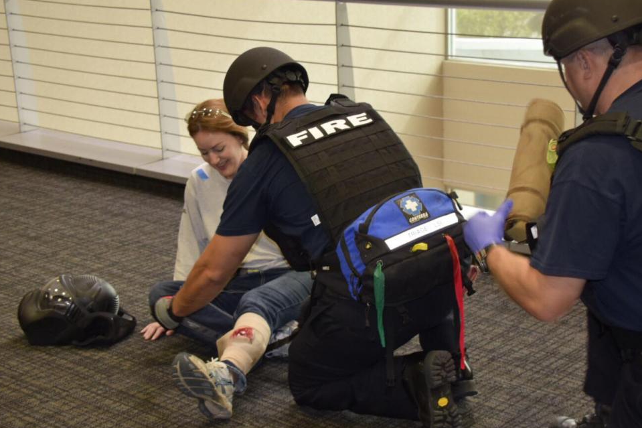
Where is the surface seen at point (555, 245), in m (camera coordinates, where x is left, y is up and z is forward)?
(-0.50, -0.07, 2.00)

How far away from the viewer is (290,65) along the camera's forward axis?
9.77ft

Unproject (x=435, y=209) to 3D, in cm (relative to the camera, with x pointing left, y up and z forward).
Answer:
(-33, 1, 268)

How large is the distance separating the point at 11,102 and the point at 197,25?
71.0 inches

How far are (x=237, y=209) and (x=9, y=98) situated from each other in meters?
5.59

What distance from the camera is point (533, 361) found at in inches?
130

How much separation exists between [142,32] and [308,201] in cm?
564

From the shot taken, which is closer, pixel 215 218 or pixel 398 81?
pixel 215 218

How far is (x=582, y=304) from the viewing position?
3.74m

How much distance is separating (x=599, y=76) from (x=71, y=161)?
450 cm

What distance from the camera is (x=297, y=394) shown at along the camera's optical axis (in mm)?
3049

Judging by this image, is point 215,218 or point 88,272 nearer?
point 215,218

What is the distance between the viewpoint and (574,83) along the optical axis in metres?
2.10

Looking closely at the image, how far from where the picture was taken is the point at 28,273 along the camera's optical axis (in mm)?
4343

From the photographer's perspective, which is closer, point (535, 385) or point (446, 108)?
point (535, 385)

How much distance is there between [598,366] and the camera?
2.56 metres

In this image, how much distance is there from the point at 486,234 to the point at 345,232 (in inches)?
21.8

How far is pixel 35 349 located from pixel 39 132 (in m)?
3.19

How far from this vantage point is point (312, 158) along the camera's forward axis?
2806mm

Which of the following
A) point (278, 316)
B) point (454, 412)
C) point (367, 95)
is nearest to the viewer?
point (454, 412)

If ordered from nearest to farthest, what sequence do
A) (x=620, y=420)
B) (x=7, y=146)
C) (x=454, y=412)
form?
(x=620, y=420), (x=454, y=412), (x=7, y=146)

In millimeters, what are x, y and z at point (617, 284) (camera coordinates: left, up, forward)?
(-662, -157, 2076)

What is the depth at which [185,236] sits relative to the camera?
3.65 meters
